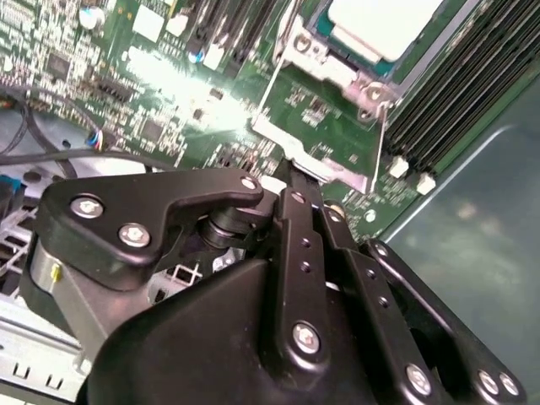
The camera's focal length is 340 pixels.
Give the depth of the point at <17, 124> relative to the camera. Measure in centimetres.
approximately 20.4 cm
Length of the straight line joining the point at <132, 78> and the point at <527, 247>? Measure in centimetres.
approximately 25.1 cm
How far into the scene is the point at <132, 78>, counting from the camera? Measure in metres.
approximately 0.183 m
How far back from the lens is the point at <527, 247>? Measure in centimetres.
approximately 20.0 cm
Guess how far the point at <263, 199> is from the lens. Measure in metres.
approximately 0.123 m
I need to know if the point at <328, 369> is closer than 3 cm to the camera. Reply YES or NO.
NO
